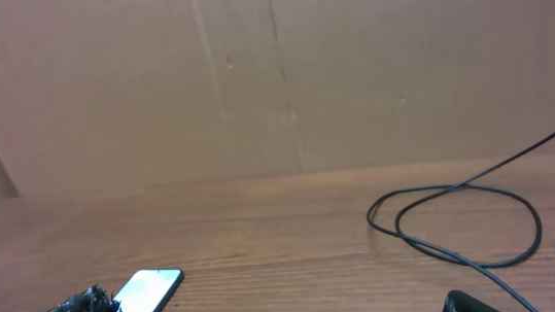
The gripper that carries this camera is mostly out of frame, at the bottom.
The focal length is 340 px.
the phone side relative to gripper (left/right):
Left
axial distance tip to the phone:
233 mm
